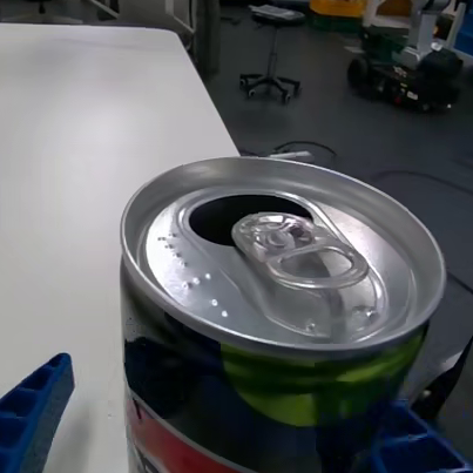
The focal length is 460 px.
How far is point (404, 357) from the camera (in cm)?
6.5
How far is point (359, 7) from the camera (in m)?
4.531
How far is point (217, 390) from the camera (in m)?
0.064
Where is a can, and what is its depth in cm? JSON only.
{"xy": [261, 339], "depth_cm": 5.8}
